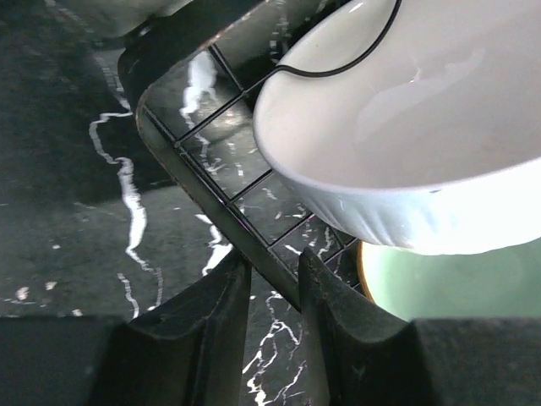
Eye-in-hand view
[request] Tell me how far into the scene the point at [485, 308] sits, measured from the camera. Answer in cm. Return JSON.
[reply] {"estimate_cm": 18.0}
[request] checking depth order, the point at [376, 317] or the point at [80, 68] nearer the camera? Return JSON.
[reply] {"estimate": "point at [376, 317]"}
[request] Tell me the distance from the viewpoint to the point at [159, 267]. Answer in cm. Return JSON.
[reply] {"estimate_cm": 19.4}
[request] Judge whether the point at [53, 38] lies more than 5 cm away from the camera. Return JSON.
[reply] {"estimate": true}
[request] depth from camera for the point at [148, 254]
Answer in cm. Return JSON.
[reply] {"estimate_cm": 18.7}
